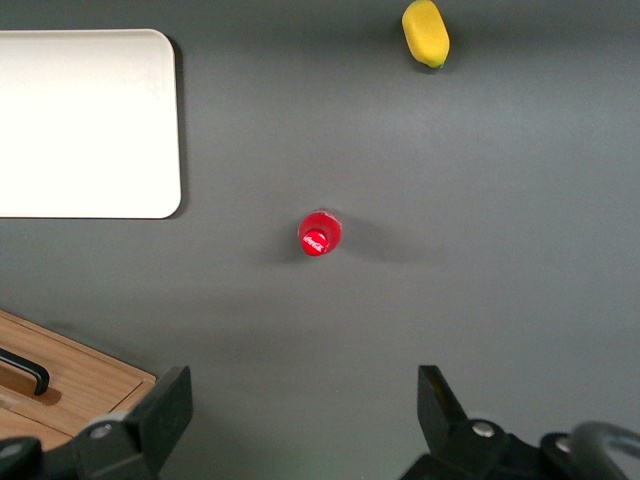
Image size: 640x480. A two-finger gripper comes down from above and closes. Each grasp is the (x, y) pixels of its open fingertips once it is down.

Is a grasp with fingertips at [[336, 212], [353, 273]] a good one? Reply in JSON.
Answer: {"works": false, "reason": "misses"}

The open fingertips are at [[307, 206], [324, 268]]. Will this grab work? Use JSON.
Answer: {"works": true}

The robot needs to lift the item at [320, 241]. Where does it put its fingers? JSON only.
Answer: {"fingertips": [[294, 225], [337, 245]]}

